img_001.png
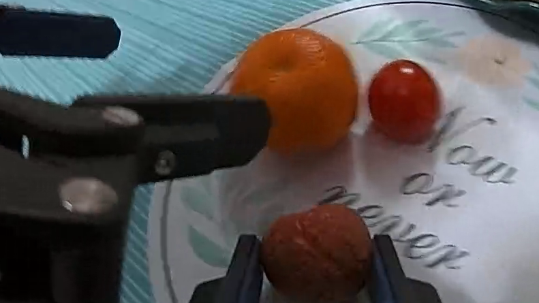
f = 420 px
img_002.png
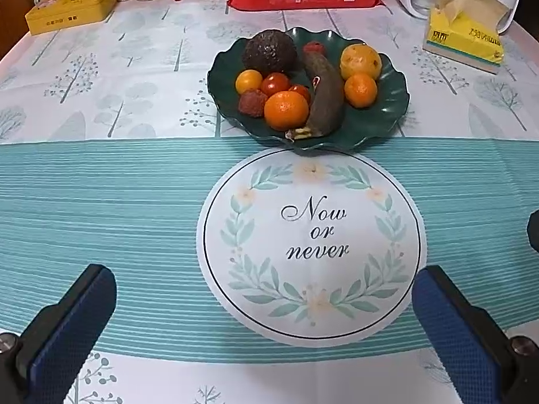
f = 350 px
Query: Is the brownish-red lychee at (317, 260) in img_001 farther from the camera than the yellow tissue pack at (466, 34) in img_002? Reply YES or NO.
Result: NO
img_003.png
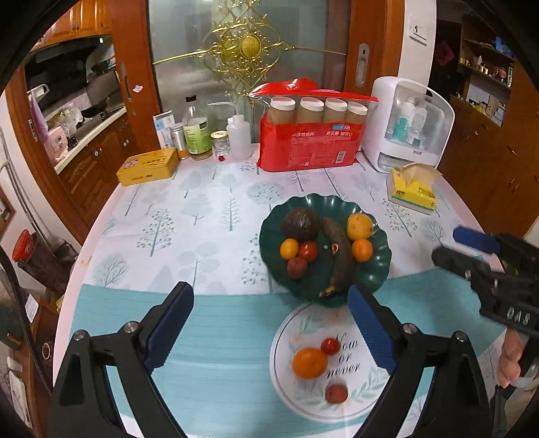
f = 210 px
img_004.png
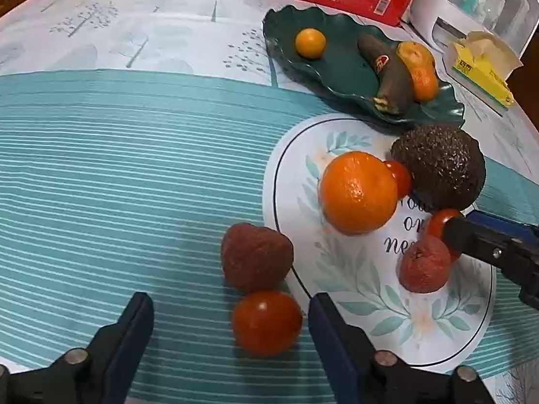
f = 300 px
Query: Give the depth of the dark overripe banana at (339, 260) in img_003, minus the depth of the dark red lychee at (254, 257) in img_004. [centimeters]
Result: 19.4
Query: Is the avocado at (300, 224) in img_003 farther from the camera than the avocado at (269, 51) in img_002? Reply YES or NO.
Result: NO
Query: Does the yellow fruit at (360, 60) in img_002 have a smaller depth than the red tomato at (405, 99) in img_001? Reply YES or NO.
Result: NO
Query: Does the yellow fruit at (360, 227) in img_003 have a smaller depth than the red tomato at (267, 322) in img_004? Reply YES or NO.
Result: NO
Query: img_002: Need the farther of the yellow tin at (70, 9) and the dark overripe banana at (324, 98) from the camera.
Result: yellow tin
